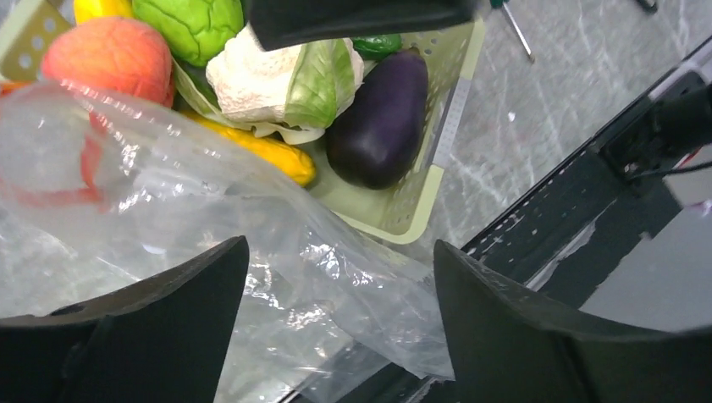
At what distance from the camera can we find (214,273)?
0.12m

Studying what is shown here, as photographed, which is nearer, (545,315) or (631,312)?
(545,315)

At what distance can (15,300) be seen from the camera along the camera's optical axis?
265 millimetres

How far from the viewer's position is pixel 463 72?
11.37 inches

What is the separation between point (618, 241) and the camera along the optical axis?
38.8 centimetres

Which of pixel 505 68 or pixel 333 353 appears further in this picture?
pixel 505 68

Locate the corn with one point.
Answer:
(269, 151)

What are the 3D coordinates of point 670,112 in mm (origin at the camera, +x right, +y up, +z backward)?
(352, 100, -405)

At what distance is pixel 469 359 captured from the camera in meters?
0.10

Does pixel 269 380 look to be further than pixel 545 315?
Yes

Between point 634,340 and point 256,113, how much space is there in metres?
0.23

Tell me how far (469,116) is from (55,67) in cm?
33.7

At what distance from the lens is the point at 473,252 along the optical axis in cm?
35.3

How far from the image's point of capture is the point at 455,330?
0.12 meters

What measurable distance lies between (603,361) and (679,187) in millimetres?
508

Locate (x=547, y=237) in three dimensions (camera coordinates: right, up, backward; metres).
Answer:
(0.195, -0.037, -0.371)

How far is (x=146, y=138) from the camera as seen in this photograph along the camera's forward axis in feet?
0.68

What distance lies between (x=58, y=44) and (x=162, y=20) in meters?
0.06

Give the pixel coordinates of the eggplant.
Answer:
(378, 117)
